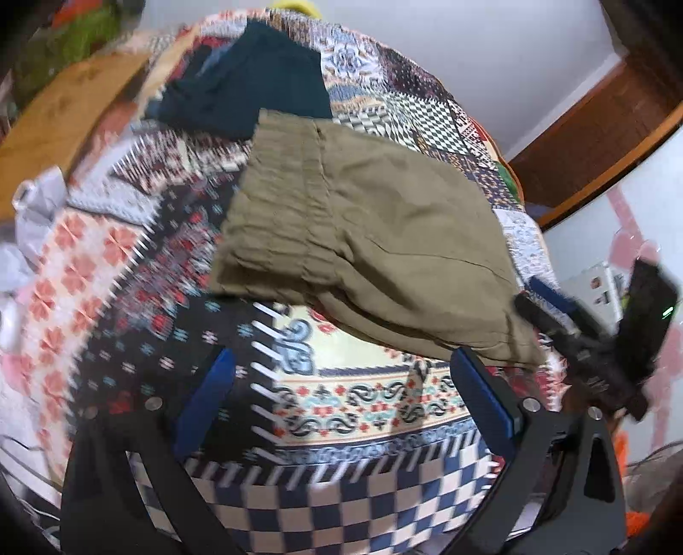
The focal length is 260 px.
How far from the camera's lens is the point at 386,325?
0.133 meters

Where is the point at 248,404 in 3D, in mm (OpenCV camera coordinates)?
(-43, 59, 104)

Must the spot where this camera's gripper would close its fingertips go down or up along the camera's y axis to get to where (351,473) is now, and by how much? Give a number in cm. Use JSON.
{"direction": "down", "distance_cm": 6.1}

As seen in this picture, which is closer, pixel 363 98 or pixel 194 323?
pixel 194 323

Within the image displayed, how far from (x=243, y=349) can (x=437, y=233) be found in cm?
13.9

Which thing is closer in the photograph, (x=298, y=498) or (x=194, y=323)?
(x=298, y=498)

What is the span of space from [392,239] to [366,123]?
0.873 feet

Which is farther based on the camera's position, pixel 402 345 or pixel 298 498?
pixel 402 345

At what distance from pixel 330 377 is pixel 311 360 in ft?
0.041

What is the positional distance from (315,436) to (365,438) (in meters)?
0.025

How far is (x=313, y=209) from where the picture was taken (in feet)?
0.451

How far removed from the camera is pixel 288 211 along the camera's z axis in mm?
130

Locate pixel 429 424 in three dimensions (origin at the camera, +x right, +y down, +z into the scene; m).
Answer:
(0.048, 0.082, 0.123)

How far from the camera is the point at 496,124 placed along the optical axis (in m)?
1.667

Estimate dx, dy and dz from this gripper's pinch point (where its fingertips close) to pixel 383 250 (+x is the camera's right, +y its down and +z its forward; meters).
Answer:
(0.022, -0.048, 0.012)

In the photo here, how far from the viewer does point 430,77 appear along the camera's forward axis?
569mm

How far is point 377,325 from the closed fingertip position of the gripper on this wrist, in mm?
20

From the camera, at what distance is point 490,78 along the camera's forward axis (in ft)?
4.085

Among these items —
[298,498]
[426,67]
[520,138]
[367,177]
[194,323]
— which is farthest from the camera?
[520,138]

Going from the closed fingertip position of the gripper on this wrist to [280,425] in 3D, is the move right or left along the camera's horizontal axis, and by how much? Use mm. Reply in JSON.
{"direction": "left", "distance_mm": 28}

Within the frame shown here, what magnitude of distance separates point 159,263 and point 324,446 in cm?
17.4

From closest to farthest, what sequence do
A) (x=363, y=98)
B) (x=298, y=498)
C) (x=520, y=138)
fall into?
(x=298, y=498) → (x=363, y=98) → (x=520, y=138)

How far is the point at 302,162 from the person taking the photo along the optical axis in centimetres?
16.0

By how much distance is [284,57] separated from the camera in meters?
0.355

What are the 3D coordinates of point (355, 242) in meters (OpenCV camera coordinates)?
(0.007, -0.017, 0.136)

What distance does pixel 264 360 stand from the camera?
0.380ft

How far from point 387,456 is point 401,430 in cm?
1.6
